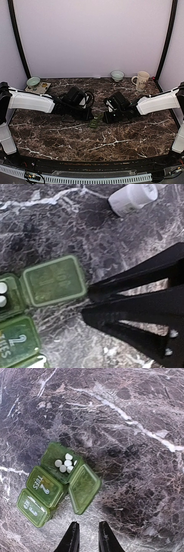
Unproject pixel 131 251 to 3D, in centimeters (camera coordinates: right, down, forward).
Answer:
(4.7, -2.8, 25.1)

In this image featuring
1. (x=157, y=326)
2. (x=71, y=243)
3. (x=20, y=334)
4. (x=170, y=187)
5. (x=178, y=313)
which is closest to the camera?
(x=178, y=313)

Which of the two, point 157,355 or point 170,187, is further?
point 170,187

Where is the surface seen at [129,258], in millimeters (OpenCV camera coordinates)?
(43, -19, 246)

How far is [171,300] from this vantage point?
0.110 metres

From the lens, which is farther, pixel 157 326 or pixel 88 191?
pixel 157 326

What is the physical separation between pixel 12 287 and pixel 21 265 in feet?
0.088

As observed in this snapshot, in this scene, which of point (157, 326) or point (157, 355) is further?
point (157, 326)

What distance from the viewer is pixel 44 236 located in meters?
0.180

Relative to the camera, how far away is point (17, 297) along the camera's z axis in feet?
0.466

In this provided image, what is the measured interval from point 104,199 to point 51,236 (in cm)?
9.0

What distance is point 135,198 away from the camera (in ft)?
0.701

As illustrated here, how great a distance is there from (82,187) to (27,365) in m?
0.180

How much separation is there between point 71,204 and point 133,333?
13.4 centimetres

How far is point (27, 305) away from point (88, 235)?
10.0 centimetres

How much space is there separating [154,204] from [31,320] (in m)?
0.257

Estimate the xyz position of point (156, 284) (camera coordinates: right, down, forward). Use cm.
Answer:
(8.4, 1.1, 27.4)

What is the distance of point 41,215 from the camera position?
0.181 meters

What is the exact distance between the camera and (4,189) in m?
0.161

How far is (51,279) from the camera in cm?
13.8

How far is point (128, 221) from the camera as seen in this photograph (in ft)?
0.844

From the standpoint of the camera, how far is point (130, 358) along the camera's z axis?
0.229 m

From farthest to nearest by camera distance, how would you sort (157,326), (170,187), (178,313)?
(170,187) > (157,326) > (178,313)
